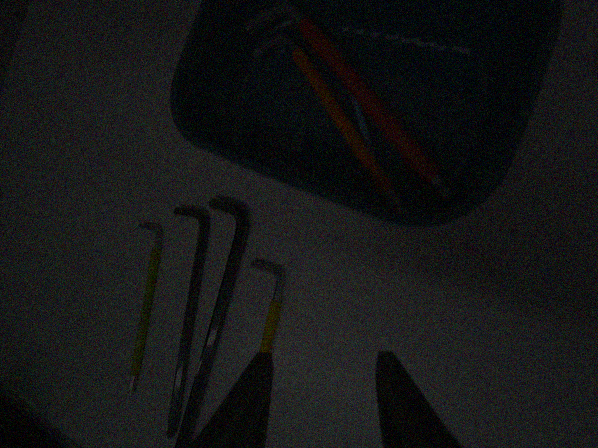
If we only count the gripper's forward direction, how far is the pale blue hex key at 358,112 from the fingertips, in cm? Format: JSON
{"answer_cm": 17.7}
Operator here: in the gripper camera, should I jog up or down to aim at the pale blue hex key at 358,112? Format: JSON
{"answer": "up"}
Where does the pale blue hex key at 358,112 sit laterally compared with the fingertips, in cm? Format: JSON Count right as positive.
{"right_cm": 3.5}
